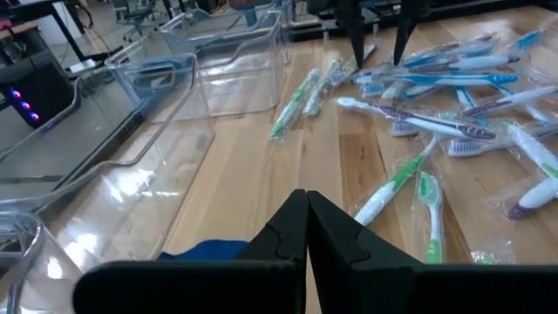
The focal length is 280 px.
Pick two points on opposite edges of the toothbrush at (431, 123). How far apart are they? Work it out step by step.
Physical size ≈ 17.9 cm
Edge pixels: (338, 102), (493, 137)
Apparent size = √((493 − 338)² + (137 − 102)²) = 159 px
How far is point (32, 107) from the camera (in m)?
2.814
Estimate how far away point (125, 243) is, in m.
0.271
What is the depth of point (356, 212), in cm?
24.9
